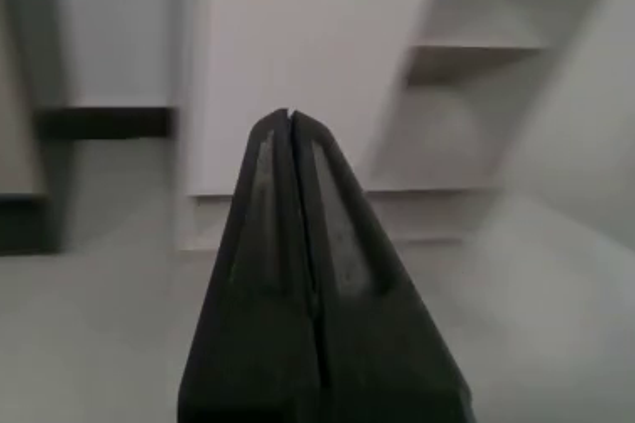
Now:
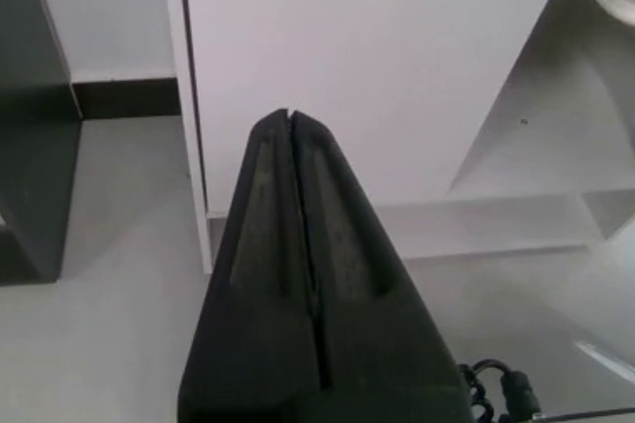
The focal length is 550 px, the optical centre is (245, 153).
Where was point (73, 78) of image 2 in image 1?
[73, 103]
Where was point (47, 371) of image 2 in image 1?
[54, 322]
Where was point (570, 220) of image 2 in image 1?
[449, 220]
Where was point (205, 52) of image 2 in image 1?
[203, 72]
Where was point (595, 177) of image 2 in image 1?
[460, 181]
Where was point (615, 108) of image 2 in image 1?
[475, 137]
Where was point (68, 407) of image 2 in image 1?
[71, 347]
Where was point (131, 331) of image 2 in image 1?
[120, 294]
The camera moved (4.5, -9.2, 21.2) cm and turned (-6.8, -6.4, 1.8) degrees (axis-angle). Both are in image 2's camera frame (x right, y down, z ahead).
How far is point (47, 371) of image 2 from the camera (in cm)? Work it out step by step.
In image 1: (54, 322)
Lens distortion: small
Without the rotation = (54, 322) rotated by (6.8, 6.4, -1.8) degrees = (129, 253)
Shift in y = 253 - 371 = -118 px
Pixels from centre = 253 - 153 = 100 px
Depth = (focal length * move down - pixels from centre * move ahead) / shift = (550 * (-9.2) - 100 * 21.2) / (-118) = (-5060 - 2120) / (-118) = -7180 / (-118) = 60.8 cm
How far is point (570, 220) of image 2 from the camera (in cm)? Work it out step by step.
In image 1: (449, 220)
Lens distortion: small
Without the rotation = (449, 220) rotated by (6.8, 6.4, -1.8) degrees = (522, 148)
Shift in y = 148 - 220 = -72 px
Pixels from centre = 148 - 153 = -5 px
Depth = (focal length * move down - pixels from centre * move ahead) / shift = (550 * (-9.2) - (-5) * 21.2) / (-72) = (-5060 - (-106)) / (-72) = -4954 / (-72) = 68.8 cm
